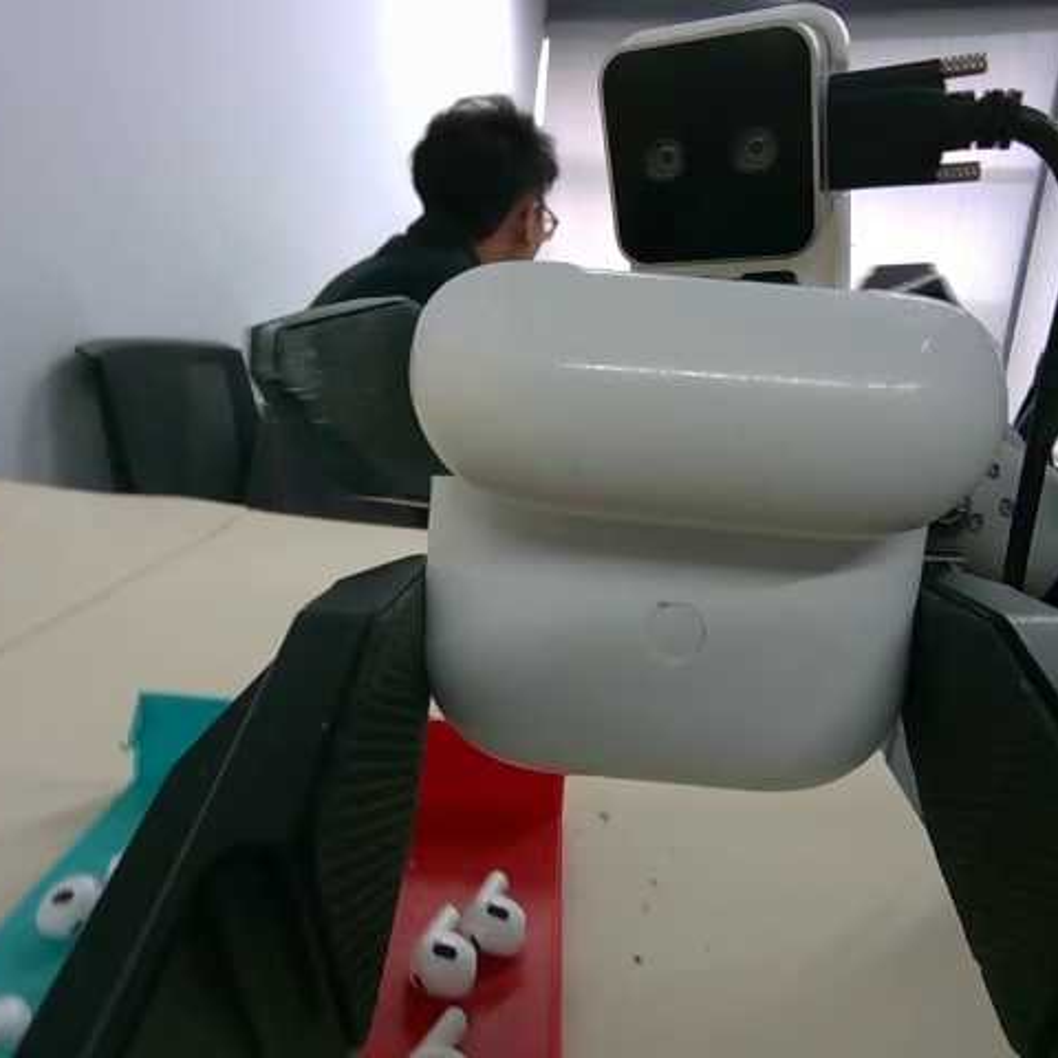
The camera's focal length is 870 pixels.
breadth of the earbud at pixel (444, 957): 1.6 cm
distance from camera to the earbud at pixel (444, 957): 23.9 cm
